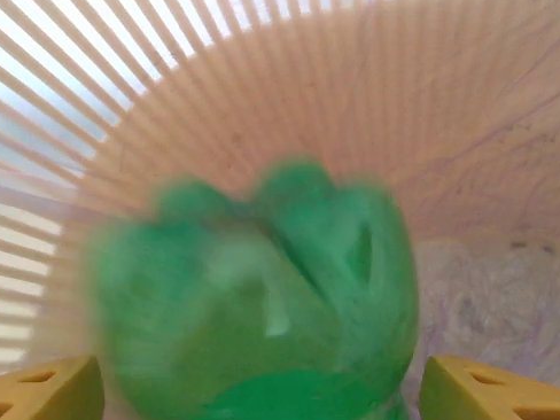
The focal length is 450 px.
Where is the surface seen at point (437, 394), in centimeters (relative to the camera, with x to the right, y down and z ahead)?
(3.0, 3.6, 8.8)

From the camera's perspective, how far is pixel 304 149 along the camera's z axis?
18.0cm

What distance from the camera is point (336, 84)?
141 millimetres

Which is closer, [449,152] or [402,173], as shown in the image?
[449,152]

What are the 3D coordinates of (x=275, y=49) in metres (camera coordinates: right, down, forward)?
(-0.001, -0.045, 0.129)

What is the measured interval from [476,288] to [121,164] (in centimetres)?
22.1

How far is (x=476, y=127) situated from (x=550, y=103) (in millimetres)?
23

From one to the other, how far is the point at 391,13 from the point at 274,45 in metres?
0.03

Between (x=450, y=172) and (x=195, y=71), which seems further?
(x=450, y=172)

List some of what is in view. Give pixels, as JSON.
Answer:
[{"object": "blurred green bottle", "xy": [262, 332]}]

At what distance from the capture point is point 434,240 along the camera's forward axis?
27.3 centimetres

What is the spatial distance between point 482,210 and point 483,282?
0.194ft

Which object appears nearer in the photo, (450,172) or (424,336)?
(450,172)

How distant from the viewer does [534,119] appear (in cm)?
15.4

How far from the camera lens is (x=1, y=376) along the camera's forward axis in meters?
0.08

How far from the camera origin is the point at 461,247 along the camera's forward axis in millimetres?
273

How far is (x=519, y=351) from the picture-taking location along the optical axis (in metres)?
0.25

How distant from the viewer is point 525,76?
133 millimetres
